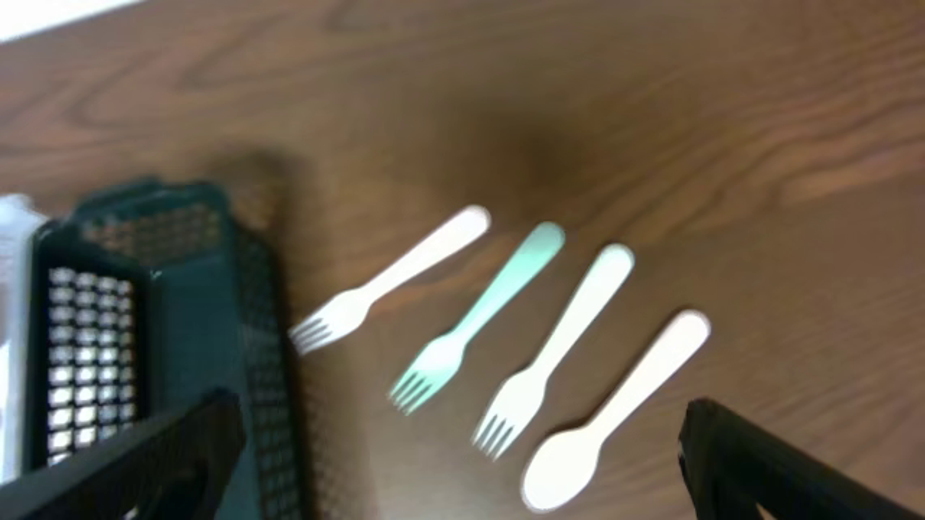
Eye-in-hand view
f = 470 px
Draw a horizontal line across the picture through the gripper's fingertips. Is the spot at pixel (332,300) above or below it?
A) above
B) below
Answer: A
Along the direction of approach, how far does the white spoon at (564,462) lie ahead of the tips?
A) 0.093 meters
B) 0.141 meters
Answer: B
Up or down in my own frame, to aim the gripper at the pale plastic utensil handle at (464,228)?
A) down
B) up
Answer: A
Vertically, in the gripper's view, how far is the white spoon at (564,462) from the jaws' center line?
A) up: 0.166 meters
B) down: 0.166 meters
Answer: B
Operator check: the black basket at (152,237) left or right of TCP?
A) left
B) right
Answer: A
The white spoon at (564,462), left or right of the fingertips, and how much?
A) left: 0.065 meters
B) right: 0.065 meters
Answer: B
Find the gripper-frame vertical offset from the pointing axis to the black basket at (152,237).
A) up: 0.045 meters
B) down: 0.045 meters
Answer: B
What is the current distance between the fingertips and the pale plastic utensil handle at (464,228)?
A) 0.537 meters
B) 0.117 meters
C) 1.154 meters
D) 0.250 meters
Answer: D
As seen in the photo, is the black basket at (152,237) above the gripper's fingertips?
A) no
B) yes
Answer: B
